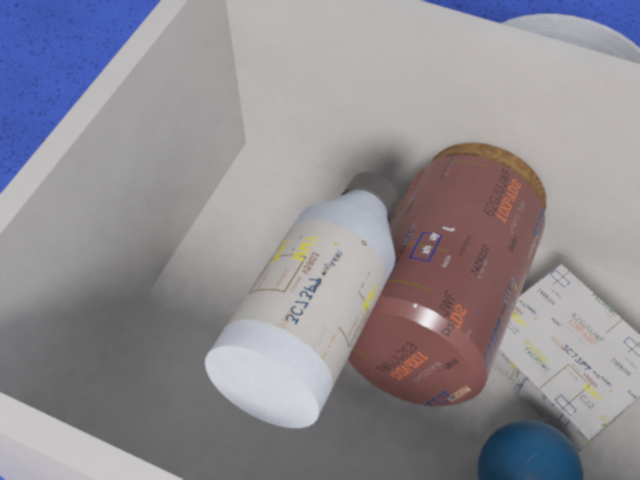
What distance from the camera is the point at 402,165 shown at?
0.537 metres

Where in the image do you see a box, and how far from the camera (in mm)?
[570, 357], 467 mm

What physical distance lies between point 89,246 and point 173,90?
0.343ft

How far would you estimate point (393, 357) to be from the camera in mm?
423

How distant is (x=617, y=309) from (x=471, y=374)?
167 mm

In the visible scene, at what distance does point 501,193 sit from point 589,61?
0.285 ft

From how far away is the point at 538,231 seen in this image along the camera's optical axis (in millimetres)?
467

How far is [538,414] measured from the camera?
18.78 inches

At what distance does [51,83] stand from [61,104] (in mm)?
26

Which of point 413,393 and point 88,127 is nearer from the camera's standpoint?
point 88,127

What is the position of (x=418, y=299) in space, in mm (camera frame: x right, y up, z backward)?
(50, -30, -394)

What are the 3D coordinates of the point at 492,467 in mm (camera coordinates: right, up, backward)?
(93, -122, -417)

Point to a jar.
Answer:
[453, 275]

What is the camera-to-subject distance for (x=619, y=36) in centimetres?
60.0

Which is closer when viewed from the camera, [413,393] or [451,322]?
[451,322]

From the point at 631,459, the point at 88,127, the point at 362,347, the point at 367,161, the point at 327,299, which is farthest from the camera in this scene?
the point at 367,161

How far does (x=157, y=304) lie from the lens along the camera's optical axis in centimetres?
52.2

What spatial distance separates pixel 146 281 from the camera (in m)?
0.517

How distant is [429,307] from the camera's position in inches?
15.40
